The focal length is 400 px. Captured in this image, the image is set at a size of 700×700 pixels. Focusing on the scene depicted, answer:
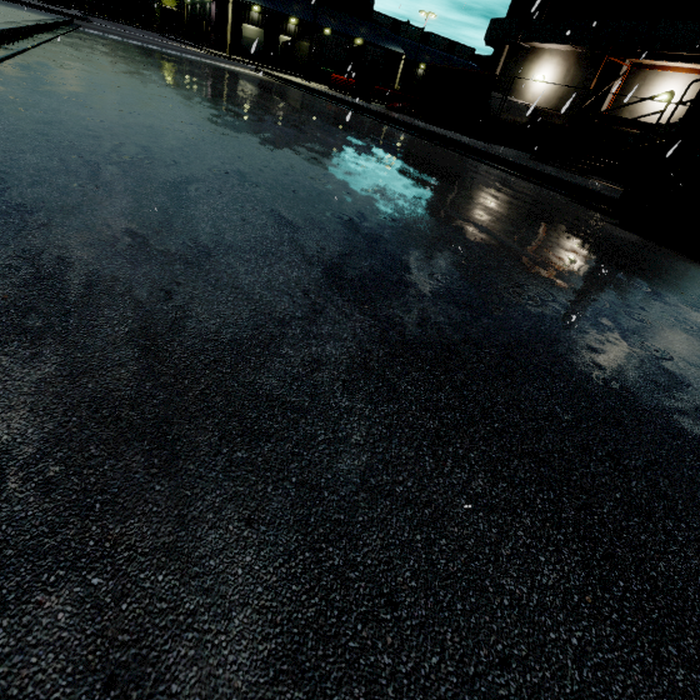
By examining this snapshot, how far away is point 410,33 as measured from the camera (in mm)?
69016

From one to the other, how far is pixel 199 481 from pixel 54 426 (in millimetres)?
471

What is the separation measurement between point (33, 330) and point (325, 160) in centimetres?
528

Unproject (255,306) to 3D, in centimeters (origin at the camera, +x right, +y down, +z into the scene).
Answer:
(-48, -22, 201)

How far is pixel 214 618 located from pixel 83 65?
38.1 ft

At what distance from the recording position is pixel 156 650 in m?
0.79

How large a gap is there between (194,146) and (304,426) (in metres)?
4.49

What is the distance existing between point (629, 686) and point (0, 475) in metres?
1.65

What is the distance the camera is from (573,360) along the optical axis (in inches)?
93.7

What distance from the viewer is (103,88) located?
21.8 ft

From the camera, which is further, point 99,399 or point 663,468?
point 663,468

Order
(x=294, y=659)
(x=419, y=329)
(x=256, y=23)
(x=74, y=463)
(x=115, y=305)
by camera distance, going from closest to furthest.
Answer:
(x=294, y=659), (x=74, y=463), (x=115, y=305), (x=419, y=329), (x=256, y=23)

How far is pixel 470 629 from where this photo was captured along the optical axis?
38.9 inches

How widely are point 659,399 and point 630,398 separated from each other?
21 centimetres

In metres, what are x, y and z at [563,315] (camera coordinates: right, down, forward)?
(1.54, -0.25, 2.96)

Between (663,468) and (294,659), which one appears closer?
(294,659)

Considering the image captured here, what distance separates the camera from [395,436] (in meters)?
1.48

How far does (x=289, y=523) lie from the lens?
1096 millimetres

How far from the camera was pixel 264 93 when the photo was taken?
560 inches

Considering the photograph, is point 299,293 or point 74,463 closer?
point 74,463

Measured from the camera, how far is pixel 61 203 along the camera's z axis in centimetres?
247

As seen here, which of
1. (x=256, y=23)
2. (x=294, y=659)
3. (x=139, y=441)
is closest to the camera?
(x=294, y=659)

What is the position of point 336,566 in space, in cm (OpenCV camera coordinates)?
(-4, 56, 103)
